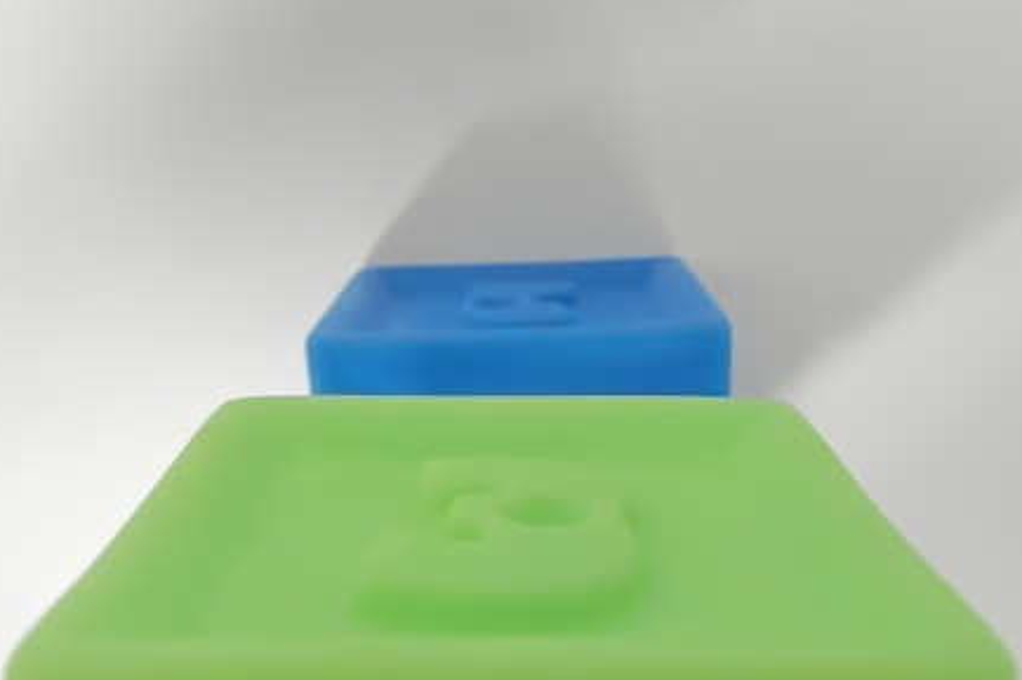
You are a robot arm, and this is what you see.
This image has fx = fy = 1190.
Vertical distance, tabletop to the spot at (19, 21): 0.000 m
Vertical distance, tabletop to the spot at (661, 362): 0.050 m
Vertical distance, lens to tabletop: 0.195 m
